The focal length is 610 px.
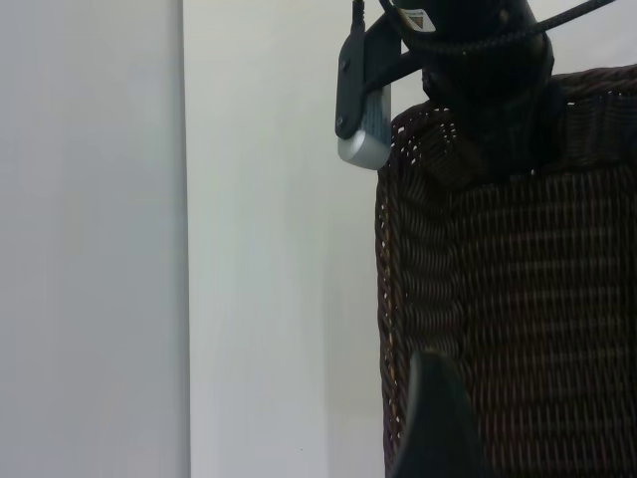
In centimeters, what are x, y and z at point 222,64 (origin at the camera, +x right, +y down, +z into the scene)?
(-9.5, -16.8, 56.5)

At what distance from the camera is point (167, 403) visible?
550mm

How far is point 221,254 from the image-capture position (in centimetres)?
54.6

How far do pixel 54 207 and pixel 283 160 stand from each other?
19.3cm

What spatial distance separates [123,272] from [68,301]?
0.168 feet

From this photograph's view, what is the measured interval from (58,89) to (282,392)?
12.52 inches

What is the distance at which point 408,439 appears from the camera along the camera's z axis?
9.2 centimetres

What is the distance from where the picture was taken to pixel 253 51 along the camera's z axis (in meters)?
0.553

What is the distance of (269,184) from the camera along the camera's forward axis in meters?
0.534

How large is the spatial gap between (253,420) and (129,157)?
0.256 metres

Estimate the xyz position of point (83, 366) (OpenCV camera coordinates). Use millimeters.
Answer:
(-200, 100, 508)

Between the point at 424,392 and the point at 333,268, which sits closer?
the point at 424,392

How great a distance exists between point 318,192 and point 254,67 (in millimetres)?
134

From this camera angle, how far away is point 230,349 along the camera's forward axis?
53.4 centimetres

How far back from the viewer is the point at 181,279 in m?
0.567

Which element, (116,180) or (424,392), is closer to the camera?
(424,392)

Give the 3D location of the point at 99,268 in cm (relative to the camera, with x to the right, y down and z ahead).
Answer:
(-19.3, 1.9, 52.3)

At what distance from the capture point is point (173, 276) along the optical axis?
56.2 centimetres

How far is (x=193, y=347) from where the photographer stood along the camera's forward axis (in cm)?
54.8

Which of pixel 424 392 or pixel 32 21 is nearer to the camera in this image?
pixel 424 392

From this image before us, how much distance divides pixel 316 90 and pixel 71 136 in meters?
0.211
